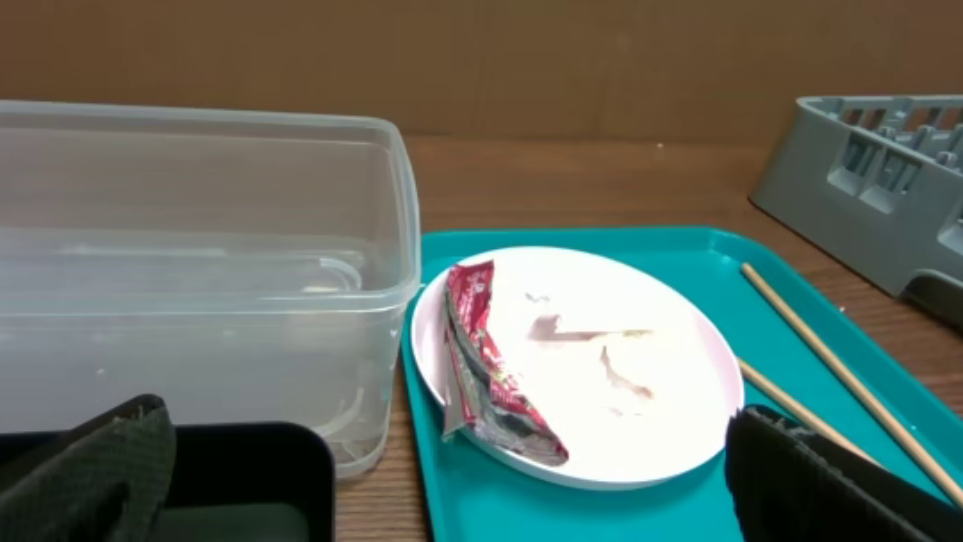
Operator: left or right of the jaws: the large white plate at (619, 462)
Tell me briefly.
Robot: Going by the photo, right.
Operator: What distance is the large white plate from the camera at (mm)? Tell me briefly.
Robot: About 284 mm.
Operator: Along the gripper frame's vertical axis, how far is the large white plate from where the gripper points (mm)? Answer in a sentence.
Robot: Offset is 159 mm down.
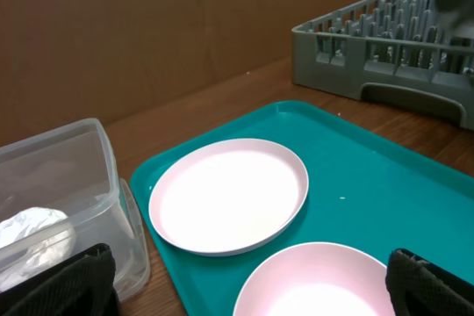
Operator: left or right of the jaws: the white bowl at (319, 279)
Tell me briefly.
Robot: Going by the photo, right.
Operator: What distance is the large white plate at (230, 192) from the camera at (mm)? Tell me briefly.
Robot: About 348 mm.
Operator: Along the gripper frame's vertical axis, how far is the white bowl at (319, 279) from where the gripper points (mm)? Answer in a sentence.
Robot: Offset is 114 mm down.
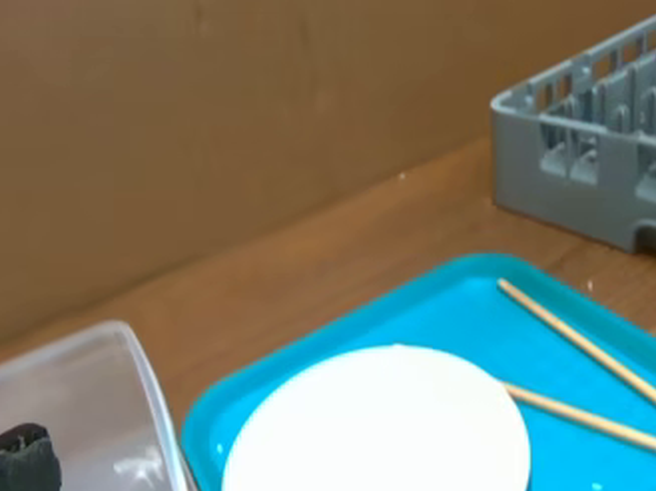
Operator: What distance is the large white plate at (375, 476) from the camera at (mm)? Tell me briefly.
Robot: About 399 mm.
Operator: Along the gripper frame's vertical axis, how far is the large white plate at (375, 476) from where the gripper points (mm)? Answer in a sentence.
Robot: Offset is 238 mm down.
